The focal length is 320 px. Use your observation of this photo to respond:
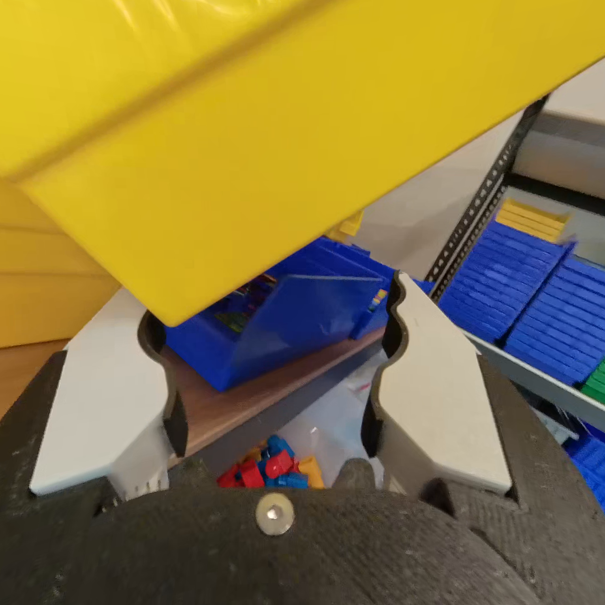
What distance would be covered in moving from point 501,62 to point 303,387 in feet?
0.911

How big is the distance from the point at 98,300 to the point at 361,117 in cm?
20.4

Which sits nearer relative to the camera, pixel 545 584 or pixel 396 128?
pixel 545 584

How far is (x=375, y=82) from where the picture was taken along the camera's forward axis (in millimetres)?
76

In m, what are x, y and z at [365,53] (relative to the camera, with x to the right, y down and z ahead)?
(0.014, -0.057, 0.073)

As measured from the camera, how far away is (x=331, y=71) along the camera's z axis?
72mm

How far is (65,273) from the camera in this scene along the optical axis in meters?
0.178

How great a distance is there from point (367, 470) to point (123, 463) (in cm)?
4.6

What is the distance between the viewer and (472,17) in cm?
7.8

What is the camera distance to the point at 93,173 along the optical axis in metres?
0.064

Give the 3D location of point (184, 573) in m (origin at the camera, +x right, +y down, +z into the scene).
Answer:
(-0.016, 0.037, 0.043)

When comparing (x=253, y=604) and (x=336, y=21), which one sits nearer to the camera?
(x=253, y=604)

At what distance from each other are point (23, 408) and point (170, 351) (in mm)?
182

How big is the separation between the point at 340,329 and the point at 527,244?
35.56 inches

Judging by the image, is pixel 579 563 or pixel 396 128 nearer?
pixel 579 563

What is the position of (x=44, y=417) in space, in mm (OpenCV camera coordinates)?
(-56, 25, 65)

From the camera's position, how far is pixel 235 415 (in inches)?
8.54

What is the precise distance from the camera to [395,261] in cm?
175.6

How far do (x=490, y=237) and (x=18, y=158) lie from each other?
1.209 meters

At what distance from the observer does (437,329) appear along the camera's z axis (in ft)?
0.322

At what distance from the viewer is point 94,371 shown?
7.7 cm
